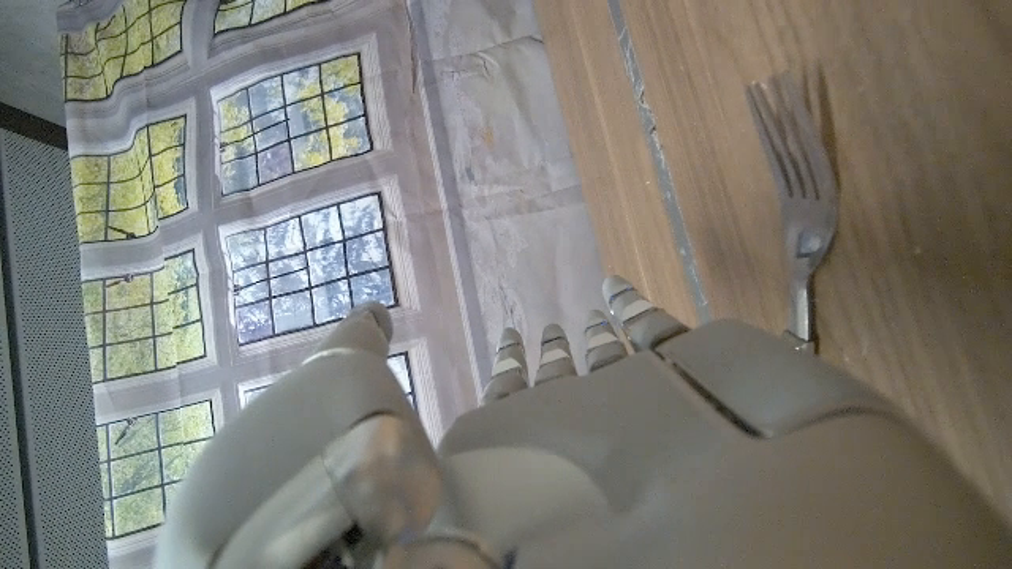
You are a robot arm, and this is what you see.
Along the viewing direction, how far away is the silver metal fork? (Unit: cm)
12.8
